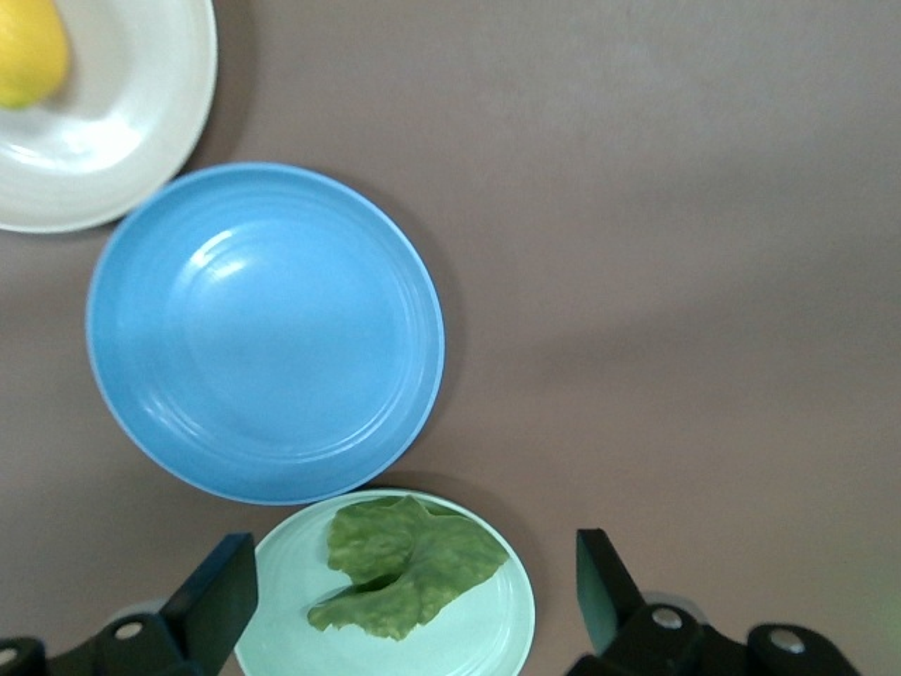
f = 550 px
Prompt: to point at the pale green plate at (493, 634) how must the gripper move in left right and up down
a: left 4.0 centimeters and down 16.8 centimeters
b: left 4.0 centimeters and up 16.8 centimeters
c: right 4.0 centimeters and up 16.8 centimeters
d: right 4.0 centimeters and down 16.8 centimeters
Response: d

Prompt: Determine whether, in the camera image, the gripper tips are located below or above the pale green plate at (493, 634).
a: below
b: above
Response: b

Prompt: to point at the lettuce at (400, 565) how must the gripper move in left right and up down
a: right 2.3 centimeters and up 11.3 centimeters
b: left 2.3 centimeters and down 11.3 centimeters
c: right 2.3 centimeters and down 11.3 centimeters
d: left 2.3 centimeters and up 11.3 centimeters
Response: b

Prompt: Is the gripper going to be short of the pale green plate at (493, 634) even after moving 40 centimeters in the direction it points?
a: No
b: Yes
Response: a

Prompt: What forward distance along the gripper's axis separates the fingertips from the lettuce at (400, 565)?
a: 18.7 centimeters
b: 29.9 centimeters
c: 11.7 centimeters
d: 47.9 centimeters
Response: a

